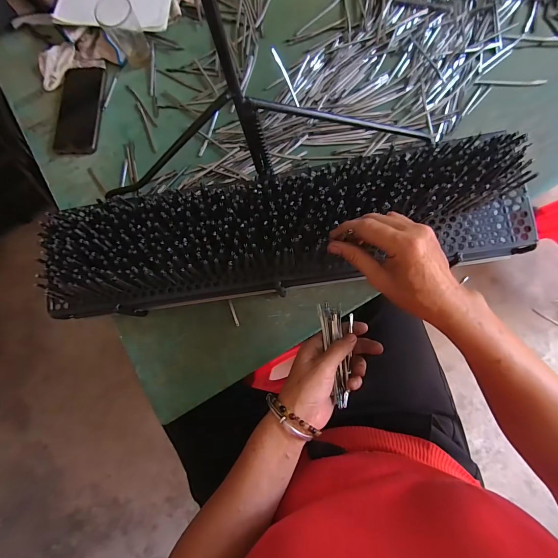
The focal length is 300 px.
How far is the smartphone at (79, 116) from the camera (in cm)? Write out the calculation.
Edge pixels: (86, 68), (73, 155)
True size across the line of sight ≈ 15.3 cm
Size in pixels = √((86 - 73)² + (155 - 68)²) = 88 px
Depth = focal length × true size / size in pixels = 300 × 15.3 / 88 = 52.2 cm
